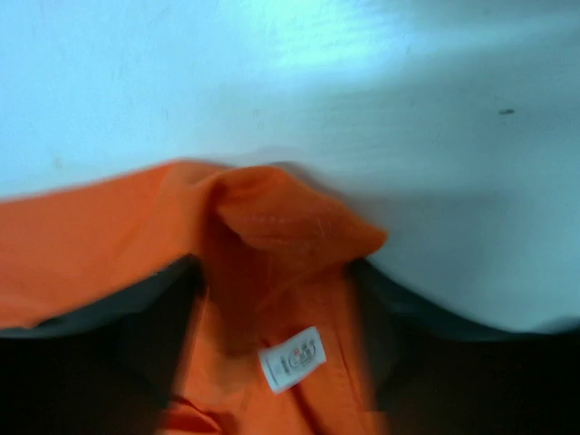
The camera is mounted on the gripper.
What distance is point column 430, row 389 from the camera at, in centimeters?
6.3
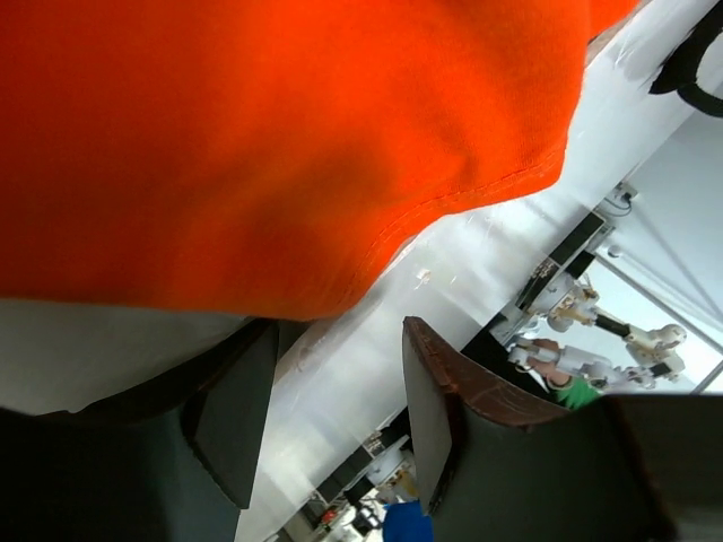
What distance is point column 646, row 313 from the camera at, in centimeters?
250.6
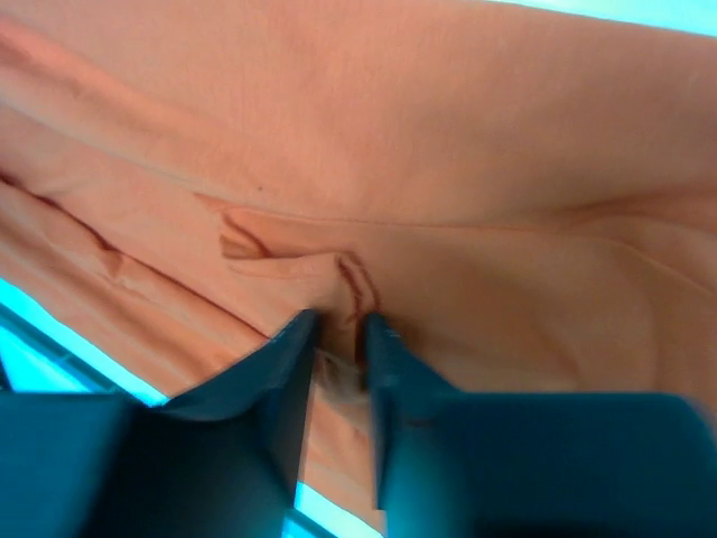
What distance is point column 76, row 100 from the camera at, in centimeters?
18.5
